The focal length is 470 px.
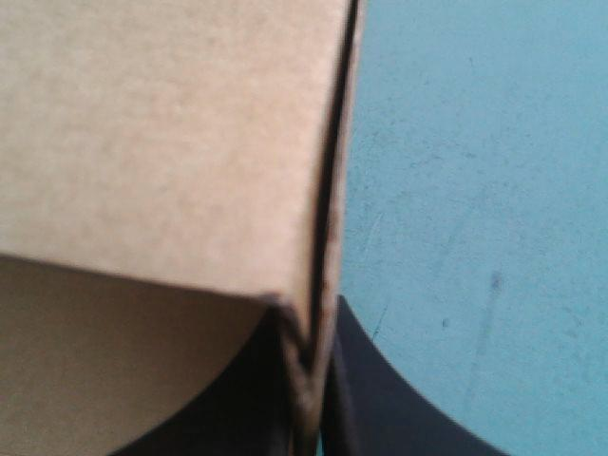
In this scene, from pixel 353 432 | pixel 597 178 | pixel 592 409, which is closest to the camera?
pixel 353 432

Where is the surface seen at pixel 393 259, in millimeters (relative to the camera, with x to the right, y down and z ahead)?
(51, 30, 263)

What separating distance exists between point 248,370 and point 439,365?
7.37 inches

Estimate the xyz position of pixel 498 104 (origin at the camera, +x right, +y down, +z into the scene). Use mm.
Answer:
(123, -64, 298)

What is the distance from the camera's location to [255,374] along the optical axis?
0.082 m

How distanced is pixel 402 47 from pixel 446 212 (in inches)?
4.60

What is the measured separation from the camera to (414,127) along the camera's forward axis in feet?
0.956

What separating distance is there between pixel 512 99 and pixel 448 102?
0.040 metres

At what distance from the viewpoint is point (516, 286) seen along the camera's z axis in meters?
0.259

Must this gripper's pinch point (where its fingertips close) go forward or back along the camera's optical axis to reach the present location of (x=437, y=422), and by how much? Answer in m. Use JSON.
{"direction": "back", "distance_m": 0.054}

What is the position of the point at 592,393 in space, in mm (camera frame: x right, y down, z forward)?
(147, 96, 241)

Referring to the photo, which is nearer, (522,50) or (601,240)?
(601,240)

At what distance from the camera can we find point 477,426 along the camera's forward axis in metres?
0.235

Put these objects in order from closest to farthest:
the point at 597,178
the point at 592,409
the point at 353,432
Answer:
the point at 353,432 → the point at 592,409 → the point at 597,178

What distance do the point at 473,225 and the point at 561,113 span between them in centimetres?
9.7

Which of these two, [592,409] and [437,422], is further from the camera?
[592,409]

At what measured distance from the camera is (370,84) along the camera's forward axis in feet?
0.990

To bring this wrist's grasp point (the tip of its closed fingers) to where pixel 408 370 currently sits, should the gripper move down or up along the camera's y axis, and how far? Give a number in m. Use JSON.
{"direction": "down", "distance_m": 0.053}

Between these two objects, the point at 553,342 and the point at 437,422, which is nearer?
the point at 437,422

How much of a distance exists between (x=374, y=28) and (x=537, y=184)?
14.5cm

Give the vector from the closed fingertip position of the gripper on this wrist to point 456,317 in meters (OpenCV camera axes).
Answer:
(0.081, 0.028, 0.130)

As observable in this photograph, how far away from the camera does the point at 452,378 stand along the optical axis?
24.2cm

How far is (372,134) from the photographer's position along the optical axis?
29.0 cm

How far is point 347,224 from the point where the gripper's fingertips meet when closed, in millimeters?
151

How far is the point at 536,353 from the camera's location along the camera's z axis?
0.247 m

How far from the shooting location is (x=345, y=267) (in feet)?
0.857

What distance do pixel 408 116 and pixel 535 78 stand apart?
8.8 cm
